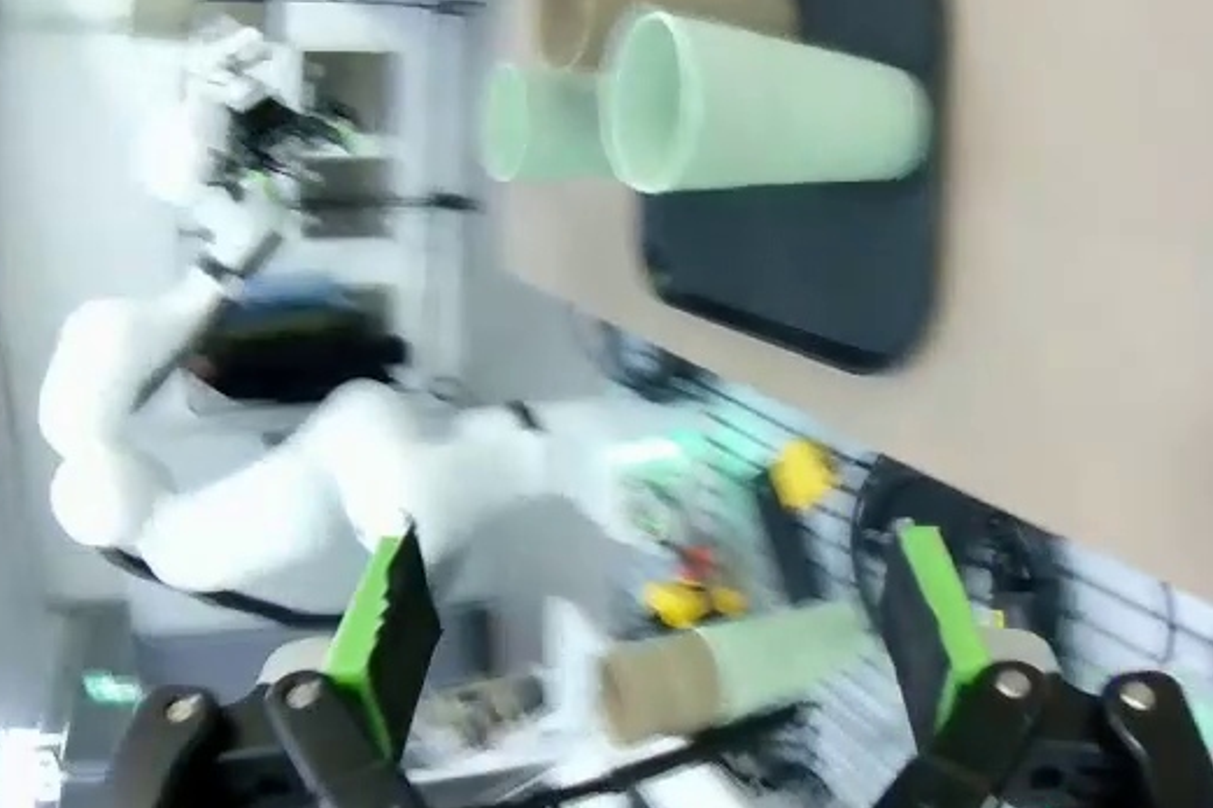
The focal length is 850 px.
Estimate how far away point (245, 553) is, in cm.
81.3
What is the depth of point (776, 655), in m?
0.679
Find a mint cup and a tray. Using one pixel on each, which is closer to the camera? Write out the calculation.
Mint cup: at (711, 105), depth ≈ 36.8 cm
Tray: at (818, 271), depth ≈ 53.5 cm
Compare the depths: 36.8 < 53.5
Answer: mint cup
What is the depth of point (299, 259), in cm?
380.9
